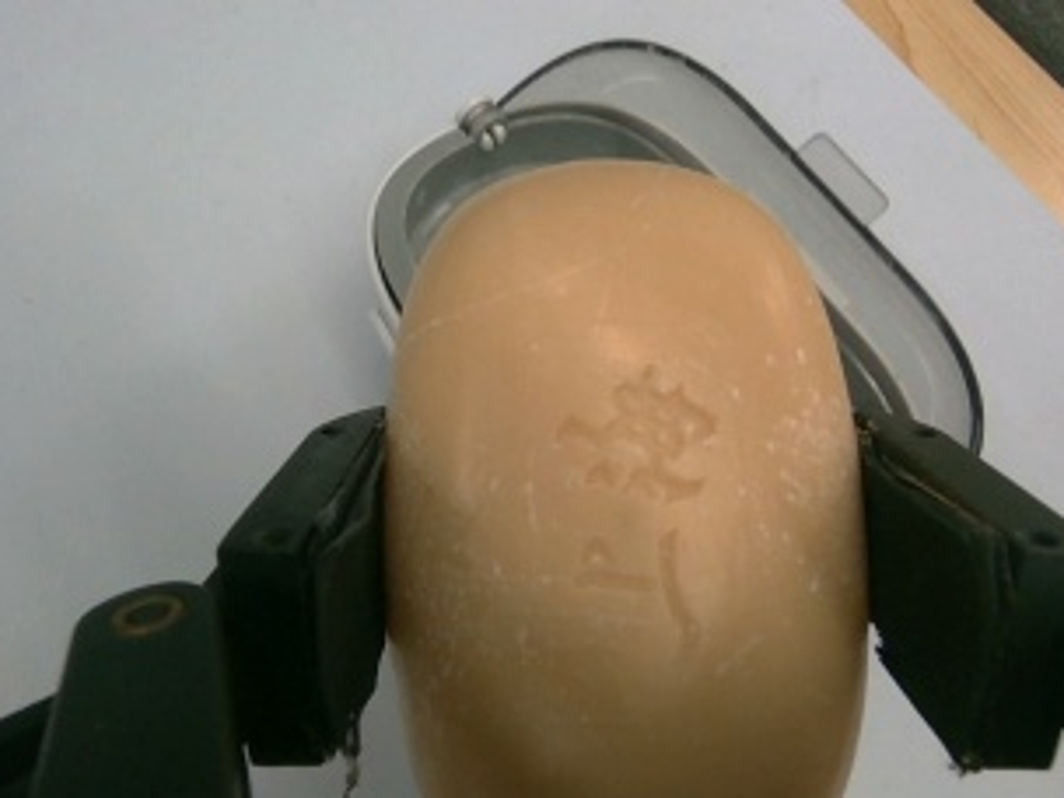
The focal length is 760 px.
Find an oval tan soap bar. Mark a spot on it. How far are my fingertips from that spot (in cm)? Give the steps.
Where the fingertips would meet: at (615, 463), depth ≈ 11.2 cm
Oval tan soap bar: at (624, 544), depth ≈ 6.8 cm
Forward = object depth - fingertip depth = 6.8 - 11.2 = -4.4 cm
Right of the fingertips ≈ -0.3 cm
Down from the fingertips ≈ 0.5 cm
Distance = √(forward² + right² + down²) = √((-4.4)² + (-0.3)² + 0.5²) = 4.4 cm
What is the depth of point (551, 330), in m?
0.07
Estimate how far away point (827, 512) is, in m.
0.07
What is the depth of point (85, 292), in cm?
19.3
